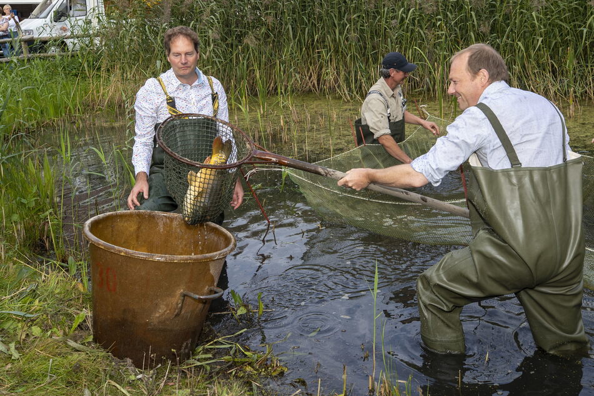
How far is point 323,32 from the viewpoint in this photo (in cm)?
847

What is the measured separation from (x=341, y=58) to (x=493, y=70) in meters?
5.86

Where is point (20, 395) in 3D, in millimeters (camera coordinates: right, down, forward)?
(-1193, 854, 2539)

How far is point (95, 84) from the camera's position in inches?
361

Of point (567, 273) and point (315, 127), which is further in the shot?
point (315, 127)

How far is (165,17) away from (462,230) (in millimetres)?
5495

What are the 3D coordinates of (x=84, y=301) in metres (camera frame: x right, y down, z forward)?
(-1.29, 0.63, 3.55)

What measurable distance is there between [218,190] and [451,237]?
218 cm

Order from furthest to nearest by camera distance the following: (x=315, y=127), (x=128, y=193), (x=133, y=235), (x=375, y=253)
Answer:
(x=315, y=127)
(x=128, y=193)
(x=375, y=253)
(x=133, y=235)

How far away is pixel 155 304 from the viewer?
9.19 ft

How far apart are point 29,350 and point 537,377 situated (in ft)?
8.26

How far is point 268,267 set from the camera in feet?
14.4

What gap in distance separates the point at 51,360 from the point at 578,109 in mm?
7219

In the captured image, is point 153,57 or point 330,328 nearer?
point 330,328

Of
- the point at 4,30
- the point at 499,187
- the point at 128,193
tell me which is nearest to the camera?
the point at 499,187

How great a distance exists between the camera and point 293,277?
422cm

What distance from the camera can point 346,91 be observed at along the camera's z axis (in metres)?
8.55

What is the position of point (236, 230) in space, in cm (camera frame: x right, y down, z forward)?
(-52, 28, 509)

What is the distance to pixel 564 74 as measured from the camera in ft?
25.9

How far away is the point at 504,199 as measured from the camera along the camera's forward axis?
8.78 ft

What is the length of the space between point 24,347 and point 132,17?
708 centimetres

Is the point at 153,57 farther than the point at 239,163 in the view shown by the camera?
Yes

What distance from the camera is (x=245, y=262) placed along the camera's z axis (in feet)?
14.6
